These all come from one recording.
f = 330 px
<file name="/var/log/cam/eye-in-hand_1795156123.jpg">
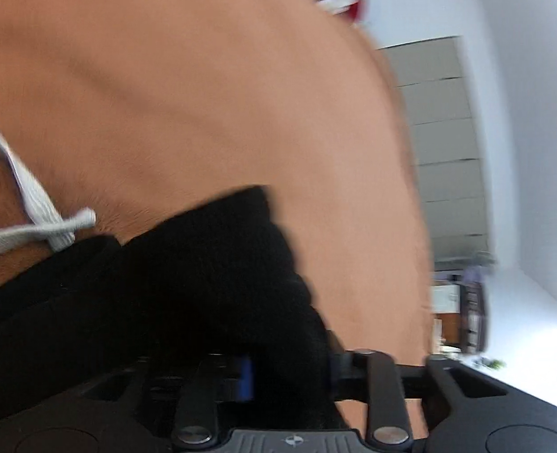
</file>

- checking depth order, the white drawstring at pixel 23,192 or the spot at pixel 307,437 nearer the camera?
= spot at pixel 307,437
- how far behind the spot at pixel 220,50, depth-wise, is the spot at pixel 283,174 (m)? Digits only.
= 0.067
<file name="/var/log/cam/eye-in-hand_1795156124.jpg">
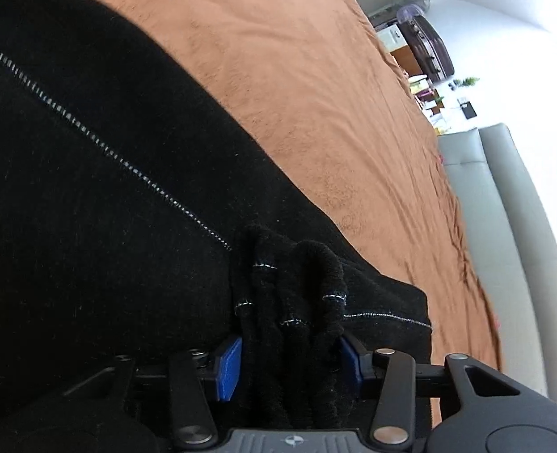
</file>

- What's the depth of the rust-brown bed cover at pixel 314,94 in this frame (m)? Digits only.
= 0.331
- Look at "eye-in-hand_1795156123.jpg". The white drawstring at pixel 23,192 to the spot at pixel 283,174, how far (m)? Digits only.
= 0.219
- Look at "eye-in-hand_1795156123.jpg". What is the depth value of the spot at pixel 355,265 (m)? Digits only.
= 0.447
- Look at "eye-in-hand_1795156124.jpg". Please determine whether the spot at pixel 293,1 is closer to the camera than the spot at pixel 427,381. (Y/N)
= N.
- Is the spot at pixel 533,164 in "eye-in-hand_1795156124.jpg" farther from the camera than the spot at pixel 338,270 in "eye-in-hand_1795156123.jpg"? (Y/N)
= Y.
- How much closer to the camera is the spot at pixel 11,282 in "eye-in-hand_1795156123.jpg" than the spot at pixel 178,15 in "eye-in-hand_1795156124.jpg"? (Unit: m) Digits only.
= 0.086
